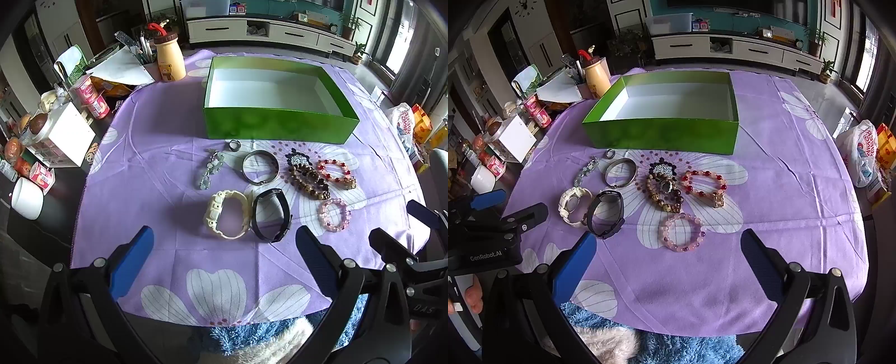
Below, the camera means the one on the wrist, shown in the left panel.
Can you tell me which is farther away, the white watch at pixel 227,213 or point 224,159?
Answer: Point 224,159.
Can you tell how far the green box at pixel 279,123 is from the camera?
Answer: 10.1in.
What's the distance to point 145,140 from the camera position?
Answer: 12.1in.
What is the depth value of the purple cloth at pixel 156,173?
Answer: 10.7in.
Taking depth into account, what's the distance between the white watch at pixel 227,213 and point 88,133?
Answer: 14.7in.
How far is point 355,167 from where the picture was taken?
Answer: 10.4in.
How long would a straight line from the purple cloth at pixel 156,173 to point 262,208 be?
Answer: 7.0in.
